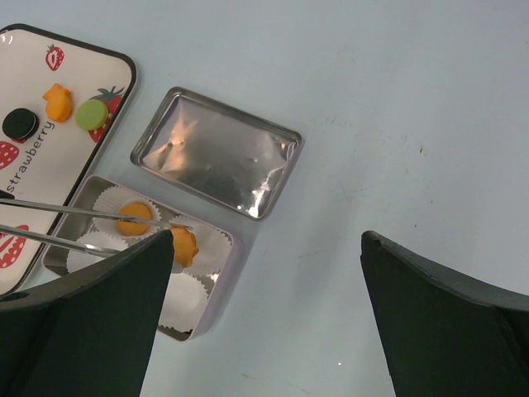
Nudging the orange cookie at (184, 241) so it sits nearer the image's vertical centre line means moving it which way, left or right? Right
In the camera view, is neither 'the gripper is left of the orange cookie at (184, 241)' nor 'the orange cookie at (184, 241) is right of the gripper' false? No
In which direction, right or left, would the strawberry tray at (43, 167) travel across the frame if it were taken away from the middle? Left
